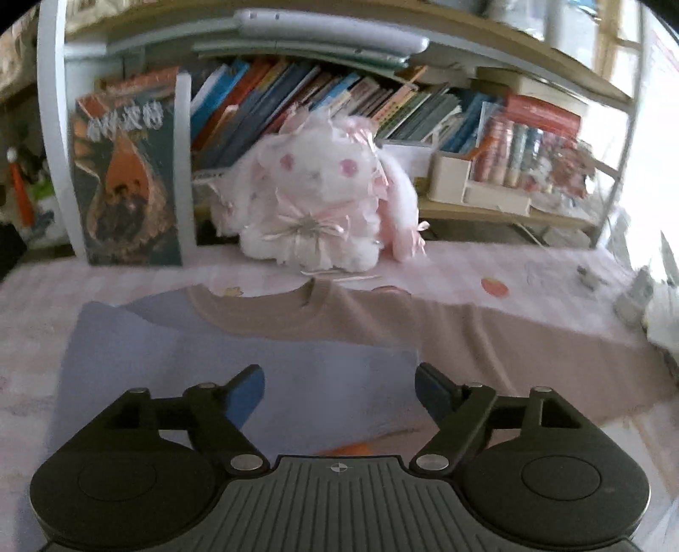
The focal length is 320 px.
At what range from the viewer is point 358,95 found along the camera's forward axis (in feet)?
1.301

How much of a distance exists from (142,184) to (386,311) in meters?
0.306

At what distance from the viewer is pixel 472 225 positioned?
50.8 centimetres

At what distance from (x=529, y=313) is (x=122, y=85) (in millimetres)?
553

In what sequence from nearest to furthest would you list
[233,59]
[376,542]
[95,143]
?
[376,542] < [95,143] < [233,59]

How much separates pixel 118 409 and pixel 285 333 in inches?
7.89

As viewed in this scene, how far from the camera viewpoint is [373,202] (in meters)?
0.319

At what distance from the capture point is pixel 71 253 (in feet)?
1.213

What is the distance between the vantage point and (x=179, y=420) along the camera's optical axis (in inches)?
3.21

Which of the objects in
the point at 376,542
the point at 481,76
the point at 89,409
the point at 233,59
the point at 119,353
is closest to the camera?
the point at 376,542

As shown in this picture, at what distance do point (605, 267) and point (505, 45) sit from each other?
0.424 m

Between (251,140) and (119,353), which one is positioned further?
(251,140)

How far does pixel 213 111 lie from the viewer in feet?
1.184

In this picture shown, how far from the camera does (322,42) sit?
0.288 meters

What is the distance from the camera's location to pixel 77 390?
188 mm

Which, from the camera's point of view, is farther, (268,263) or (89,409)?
(268,263)

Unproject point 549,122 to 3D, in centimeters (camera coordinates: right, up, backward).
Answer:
(38.3, 31.1, -42.6)

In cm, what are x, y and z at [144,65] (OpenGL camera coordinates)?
(-39.0, 45.2, -41.8)

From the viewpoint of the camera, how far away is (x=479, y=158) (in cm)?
44.7

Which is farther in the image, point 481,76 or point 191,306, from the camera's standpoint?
point 481,76

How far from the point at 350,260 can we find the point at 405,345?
0.118m

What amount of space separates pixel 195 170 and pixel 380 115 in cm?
27.8

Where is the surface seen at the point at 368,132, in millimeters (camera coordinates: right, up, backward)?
(30, 169, -305)
